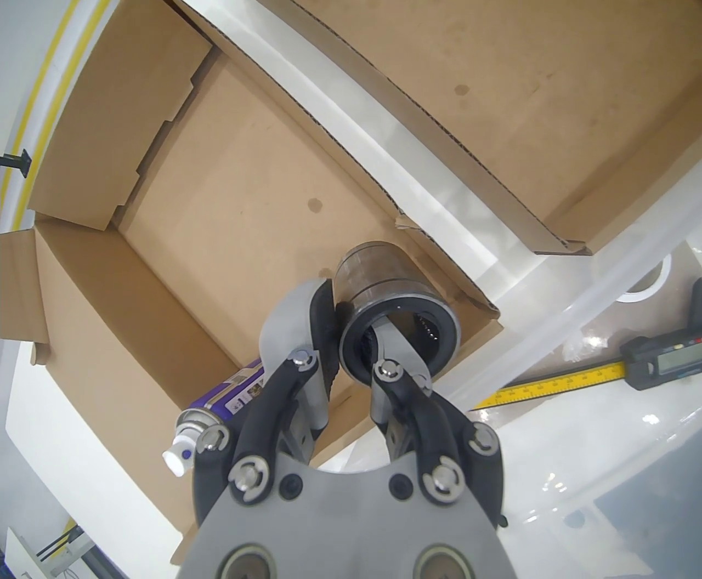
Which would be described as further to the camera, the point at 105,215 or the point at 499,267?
the point at 105,215

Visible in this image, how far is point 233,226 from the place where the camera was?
0.757 ft

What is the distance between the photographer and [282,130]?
0.205 metres

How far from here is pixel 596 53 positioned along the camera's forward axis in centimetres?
14.6

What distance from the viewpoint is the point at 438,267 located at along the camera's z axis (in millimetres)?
194

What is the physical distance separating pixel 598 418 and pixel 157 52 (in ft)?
1.425

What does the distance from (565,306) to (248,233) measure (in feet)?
0.732

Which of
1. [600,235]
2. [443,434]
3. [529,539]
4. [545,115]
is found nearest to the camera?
[443,434]

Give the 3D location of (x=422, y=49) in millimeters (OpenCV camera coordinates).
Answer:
(52, -175, 172)

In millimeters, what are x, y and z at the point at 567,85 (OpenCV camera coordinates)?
(145, -141, 155)

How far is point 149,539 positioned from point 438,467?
0.557 m

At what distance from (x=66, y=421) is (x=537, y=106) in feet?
2.174

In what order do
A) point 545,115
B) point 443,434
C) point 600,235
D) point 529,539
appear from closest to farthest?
point 443,434 < point 600,235 < point 545,115 < point 529,539

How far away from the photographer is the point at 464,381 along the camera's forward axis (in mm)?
116

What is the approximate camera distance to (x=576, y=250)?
0.394ft

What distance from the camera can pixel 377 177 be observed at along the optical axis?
0.649 feet

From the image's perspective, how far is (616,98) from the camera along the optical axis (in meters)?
0.149

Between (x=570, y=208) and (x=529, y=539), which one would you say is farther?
(x=529, y=539)

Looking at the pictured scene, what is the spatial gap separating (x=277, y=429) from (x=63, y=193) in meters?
0.292

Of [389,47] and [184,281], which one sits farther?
[184,281]

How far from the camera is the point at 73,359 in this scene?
0.946 feet

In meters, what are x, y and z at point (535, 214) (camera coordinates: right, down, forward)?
(0.130, -0.059, 0.175)

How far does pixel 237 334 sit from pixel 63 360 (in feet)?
0.865
